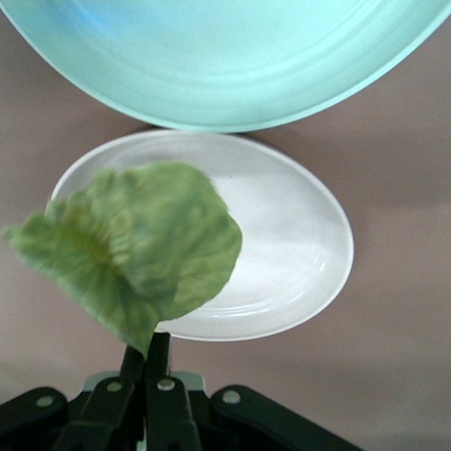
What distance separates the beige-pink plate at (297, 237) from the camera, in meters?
0.260 meters.
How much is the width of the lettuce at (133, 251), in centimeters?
6.9 centimeters.
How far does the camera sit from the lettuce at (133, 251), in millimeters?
142 millimeters.
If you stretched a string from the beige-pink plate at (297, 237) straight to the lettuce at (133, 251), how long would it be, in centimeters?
15.1 centimeters.
